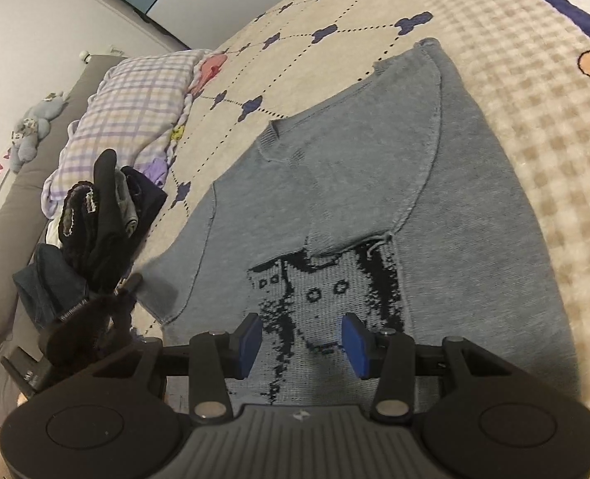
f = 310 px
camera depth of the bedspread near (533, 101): 0.16m
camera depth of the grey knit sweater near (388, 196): 0.22m
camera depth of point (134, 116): 0.73m
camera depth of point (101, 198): 0.52m
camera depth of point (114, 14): 1.18m
